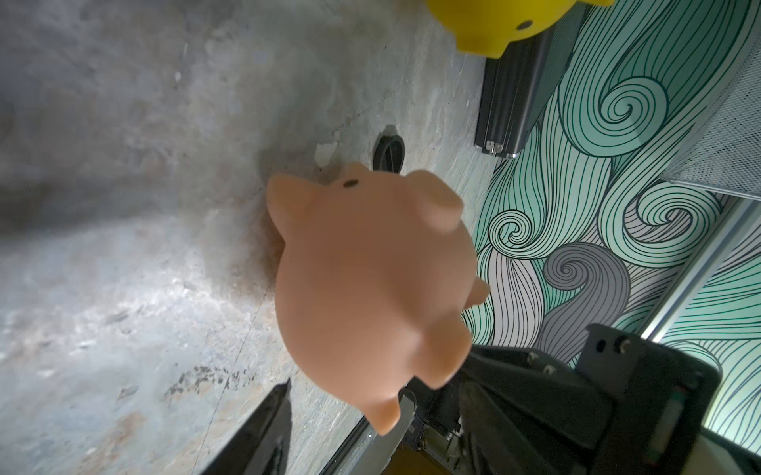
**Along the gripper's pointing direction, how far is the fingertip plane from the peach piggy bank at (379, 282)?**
approx. 2.7 cm

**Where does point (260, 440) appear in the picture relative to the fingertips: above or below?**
below

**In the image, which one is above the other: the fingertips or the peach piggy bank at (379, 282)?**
the peach piggy bank at (379, 282)

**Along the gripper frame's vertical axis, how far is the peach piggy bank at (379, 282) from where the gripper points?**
up: 2.6 cm

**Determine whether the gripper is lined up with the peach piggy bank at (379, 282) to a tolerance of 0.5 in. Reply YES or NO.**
NO

